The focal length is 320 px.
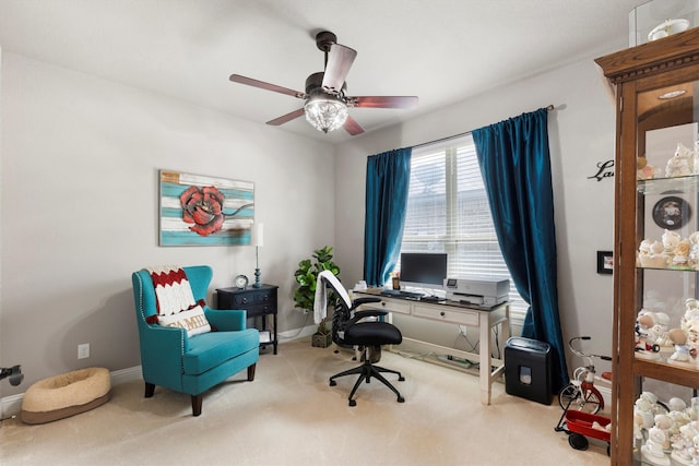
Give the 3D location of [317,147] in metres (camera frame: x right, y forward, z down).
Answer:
(-0.46, 4.51, -1.22)

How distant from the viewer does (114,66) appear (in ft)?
8.61

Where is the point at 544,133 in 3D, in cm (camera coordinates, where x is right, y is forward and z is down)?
(166, 268, -85)

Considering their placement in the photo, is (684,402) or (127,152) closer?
(684,402)

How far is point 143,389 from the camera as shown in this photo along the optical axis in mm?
2730

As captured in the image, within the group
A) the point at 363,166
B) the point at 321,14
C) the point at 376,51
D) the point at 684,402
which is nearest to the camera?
the point at 684,402

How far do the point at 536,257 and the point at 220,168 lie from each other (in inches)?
130

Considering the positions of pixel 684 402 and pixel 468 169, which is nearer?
pixel 684 402

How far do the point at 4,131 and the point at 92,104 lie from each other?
24.8 inches

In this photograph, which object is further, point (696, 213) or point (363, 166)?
point (363, 166)

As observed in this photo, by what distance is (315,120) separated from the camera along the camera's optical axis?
231 cm

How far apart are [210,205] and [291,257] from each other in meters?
1.24

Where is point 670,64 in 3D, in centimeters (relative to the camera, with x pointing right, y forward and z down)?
(118, 116, -62)

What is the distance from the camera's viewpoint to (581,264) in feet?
8.37

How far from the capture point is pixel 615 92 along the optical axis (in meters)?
1.28

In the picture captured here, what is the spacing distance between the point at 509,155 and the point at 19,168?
405 centimetres

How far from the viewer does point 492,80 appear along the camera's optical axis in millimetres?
2883

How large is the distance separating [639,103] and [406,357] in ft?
9.70

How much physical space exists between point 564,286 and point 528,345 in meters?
0.58

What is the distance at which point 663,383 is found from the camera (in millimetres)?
1206

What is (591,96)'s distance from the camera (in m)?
2.50

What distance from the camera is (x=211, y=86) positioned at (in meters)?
2.99

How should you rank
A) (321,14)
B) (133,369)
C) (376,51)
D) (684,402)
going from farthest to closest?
(133,369)
(376,51)
(321,14)
(684,402)
